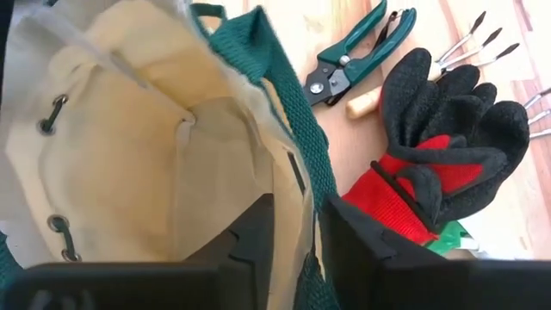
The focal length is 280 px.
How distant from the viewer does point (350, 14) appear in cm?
29.3

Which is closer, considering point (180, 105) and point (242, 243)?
point (242, 243)

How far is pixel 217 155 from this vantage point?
0.253m

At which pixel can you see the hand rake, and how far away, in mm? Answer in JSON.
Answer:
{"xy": [468, 55], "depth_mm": 266}

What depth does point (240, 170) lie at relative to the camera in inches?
9.71

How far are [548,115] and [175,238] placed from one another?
34.1cm

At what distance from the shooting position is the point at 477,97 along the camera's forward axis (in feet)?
0.675

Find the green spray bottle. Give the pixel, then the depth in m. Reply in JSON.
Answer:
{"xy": [452, 237], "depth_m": 0.200}

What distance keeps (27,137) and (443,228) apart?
251 millimetres

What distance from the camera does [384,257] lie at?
0.061m

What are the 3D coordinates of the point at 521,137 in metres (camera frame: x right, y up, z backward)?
(0.151, 0.012, -0.168)

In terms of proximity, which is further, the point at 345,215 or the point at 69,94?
the point at 69,94

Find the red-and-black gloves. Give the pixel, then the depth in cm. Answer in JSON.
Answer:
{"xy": [439, 146], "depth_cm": 19.2}

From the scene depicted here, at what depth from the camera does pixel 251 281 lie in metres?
0.054

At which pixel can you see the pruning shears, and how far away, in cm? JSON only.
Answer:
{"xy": [362, 65], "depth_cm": 25.5}

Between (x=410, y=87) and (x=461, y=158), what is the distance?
0.085m

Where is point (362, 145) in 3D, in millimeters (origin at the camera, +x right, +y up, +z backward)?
(81, 10, -250)

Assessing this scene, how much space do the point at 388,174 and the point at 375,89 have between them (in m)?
0.092

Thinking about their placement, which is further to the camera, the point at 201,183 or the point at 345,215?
the point at 201,183

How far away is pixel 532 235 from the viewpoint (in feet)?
0.716

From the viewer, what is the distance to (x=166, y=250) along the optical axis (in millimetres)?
229
